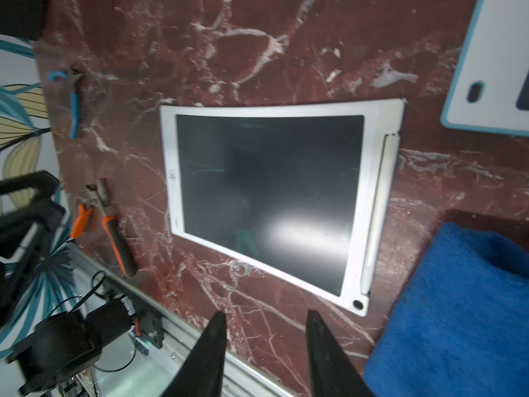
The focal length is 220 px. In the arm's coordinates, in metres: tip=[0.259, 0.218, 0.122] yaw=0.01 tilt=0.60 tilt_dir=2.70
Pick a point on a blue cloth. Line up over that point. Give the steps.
Blue cloth: pixel (487, 328)
Going straight down, the gripper lands at: (336, 235)
Error right in the picture ≈ 0.092 m
Error up in the picture ≈ -0.023 m
Picture right, in the arm's axes = (cos(yaw), sin(yaw)) = (cos(0.01), sin(0.01)) = (1.000, 0.010)
Picture up, in the arm's axes = (-sin(yaw), cos(yaw)) = (-0.010, 1.000)
Move = error right × picture right + error up × picture up = 0.092 × (1.000, 0.010) + (-0.023) × (-0.010, 1.000) = (0.092, -0.022) m
Target = tip + move = (0.259, 0.218) + (0.092, -0.022) = (0.351, 0.196) m
Length of the move = √(0.092² + (-0.022)²) = 0.095 m
Already lined up (within 0.02 m)? 0.095 ≥ 0.02, so no
